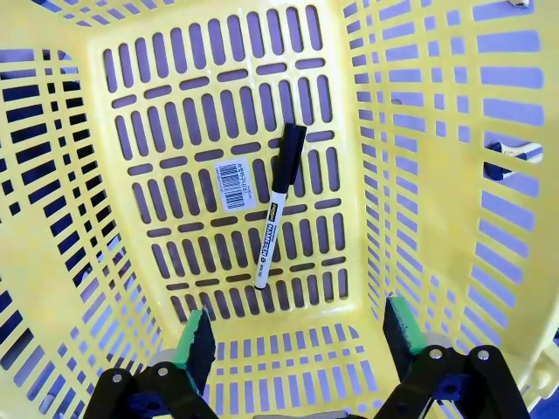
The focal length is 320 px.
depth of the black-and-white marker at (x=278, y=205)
23.2cm
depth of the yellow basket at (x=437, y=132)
13.2cm
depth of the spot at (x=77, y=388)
14.3cm
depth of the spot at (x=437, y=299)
15.8cm
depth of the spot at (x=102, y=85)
19.6cm
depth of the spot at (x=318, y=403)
20.9cm
